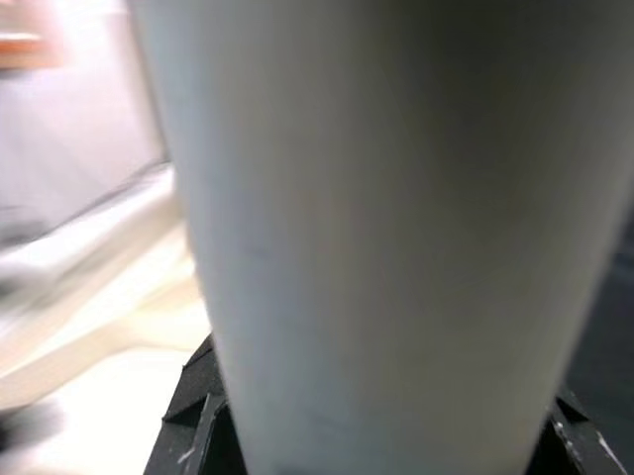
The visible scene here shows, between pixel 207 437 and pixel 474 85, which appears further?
pixel 207 437

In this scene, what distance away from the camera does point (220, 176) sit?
4.8 centimetres

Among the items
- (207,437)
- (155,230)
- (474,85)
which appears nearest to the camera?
(474,85)

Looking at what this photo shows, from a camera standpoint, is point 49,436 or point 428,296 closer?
point 428,296

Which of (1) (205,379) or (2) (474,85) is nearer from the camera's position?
(2) (474,85)

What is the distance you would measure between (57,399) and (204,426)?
0.29 m

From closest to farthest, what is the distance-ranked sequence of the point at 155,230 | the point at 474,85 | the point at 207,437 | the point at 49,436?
1. the point at 474,85
2. the point at 207,437
3. the point at 49,436
4. the point at 155,230

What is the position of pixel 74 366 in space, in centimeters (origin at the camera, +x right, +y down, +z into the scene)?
(-18.6, 10.0, 30.9)

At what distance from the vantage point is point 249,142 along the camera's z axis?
0.147 feet

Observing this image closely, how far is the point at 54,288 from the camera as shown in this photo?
0.36 m

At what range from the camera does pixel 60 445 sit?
0.850 ft

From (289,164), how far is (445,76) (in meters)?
0.02

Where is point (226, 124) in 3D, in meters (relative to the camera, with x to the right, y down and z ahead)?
(-0.010, -0.012, 0.045)

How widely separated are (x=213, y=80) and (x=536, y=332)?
0.166 ft

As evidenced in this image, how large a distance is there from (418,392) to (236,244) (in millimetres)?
31

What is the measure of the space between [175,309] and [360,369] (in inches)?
13.53

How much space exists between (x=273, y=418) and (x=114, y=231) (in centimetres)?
39.7

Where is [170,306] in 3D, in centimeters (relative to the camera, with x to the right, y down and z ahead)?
(-13.5, 6.5, 37.0)

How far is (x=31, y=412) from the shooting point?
10.67 inches

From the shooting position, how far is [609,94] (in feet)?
0.14

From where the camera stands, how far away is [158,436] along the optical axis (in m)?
0.07

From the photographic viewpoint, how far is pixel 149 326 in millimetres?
350

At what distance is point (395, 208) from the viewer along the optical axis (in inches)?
1.73
